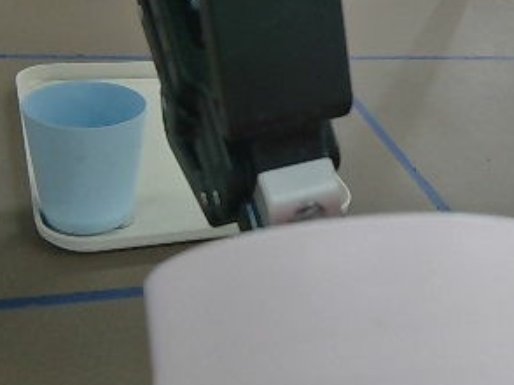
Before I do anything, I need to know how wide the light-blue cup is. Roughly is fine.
7 cm
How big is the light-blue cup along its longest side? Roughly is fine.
10 cm
